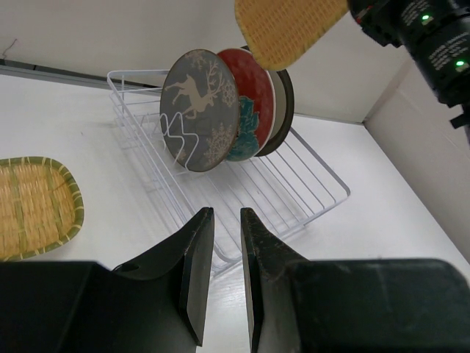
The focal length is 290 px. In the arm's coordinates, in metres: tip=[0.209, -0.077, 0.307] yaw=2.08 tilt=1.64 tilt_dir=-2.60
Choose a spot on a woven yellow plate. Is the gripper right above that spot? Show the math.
Woven yellow plate: at (41, 202)
Spot straight below the gripper: (150, 350)
Offset right in the picture ≈ -0.195 m
Offset up in the picture ≈ 0.172 m
Picture right, in the arm's axes = (cos(yaw), sin(yaw)) = (cos(2.08), sin(2.08)) = (-0.487, 0.873)
Picture up, in the arm's axes = (-sin(yaw), cos(yaw)) = (-0.873, -0.487)
Move = offset right × picture right + offset up × picture up = -0.195 × (-0.487, 0.873) + 0.172 × (-0.873, -0.487) = (-0.055, -0.254) m
Target = tip + move = (0.209, -0.077) + (-0.055, -0.254) = (0.154, -0.331) m
Distance to move = √((-0.055)² + (-0.254)²) = 0.260 m
Lined up (within 0.02 m)? 0.260 ≥ 0.02, so no
